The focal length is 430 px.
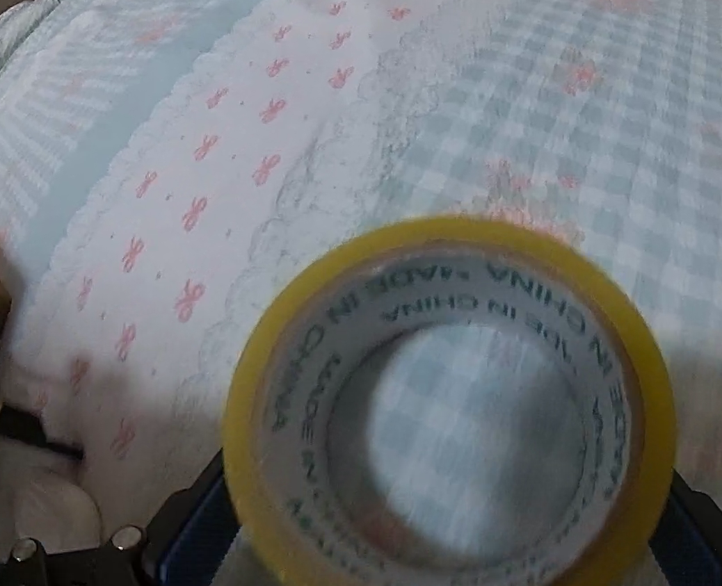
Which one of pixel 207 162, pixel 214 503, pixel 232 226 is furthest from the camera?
pixel 207 162

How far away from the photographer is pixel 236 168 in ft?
0.568

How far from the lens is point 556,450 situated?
0.097 m

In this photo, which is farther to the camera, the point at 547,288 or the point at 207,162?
the point at 207,162

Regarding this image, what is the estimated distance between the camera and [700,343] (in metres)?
0.097

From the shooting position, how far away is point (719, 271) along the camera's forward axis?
0.340ft

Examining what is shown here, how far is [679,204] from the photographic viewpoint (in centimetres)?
11.8

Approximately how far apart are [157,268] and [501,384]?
0.137 m

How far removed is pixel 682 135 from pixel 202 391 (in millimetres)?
206

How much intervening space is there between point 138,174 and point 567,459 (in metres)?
0.223

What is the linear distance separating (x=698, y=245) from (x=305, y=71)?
190mm

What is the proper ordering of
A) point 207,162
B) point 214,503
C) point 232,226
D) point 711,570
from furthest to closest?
point 207,162
point 232,226
point 214,503
point 711,570

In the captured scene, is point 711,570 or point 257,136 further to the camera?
point 257,136

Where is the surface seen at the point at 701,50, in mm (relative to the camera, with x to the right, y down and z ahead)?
(176, -141, 149)

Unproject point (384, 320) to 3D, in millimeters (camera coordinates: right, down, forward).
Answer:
(6, 7, 112)

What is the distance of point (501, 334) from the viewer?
0.376 ft

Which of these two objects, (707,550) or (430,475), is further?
(430,475)

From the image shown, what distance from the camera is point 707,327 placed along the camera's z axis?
3.86 inches

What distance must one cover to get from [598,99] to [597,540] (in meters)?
0.164

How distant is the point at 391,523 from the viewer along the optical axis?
0.327 feet

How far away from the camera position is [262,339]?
0.319 feet

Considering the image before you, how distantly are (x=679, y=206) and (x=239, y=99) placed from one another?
203 millimetres

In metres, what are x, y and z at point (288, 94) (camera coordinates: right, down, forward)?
(-0.038, -0.095, 0.188)
